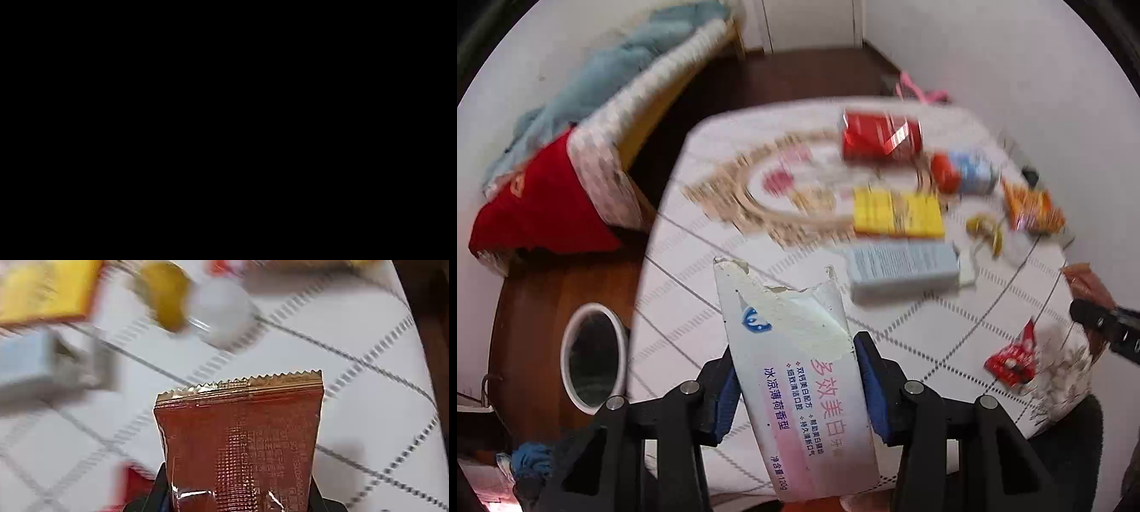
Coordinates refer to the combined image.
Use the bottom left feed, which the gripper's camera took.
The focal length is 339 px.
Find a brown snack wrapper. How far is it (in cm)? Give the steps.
Location: (240, 491)
Edges: (172, 497), (309, 487)
Span in the image = √((309 - 172)² + (497 - 487)²) = 137 px
Actual span ≈ 4.1 cm
Depth = focal length · actual span / span in the image = 339 · 4.1 / 137 = 10.1 cm
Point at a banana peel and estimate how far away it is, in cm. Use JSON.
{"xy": [166, 289], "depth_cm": 20.0}
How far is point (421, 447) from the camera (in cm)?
17.0
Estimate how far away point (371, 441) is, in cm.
17.5
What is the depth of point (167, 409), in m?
0.095
